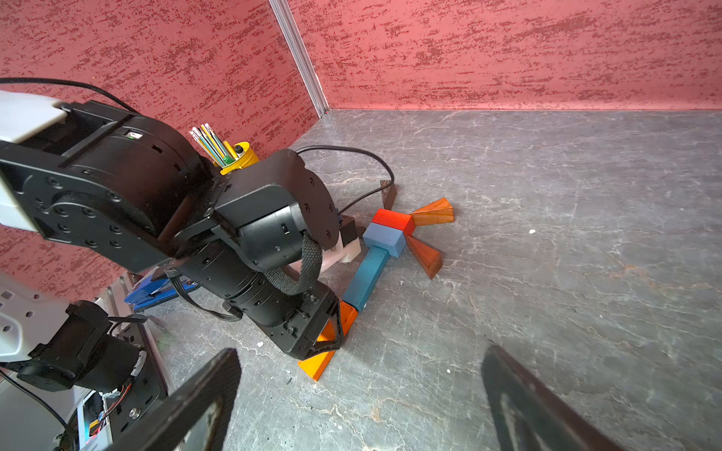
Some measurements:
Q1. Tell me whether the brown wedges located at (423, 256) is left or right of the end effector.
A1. right

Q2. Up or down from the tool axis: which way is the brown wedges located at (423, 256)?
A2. down

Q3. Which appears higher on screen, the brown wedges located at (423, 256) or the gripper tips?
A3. the brown wedges located at (423, 256)

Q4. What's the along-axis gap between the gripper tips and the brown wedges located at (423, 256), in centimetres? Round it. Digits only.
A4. 22

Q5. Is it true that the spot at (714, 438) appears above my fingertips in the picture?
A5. no

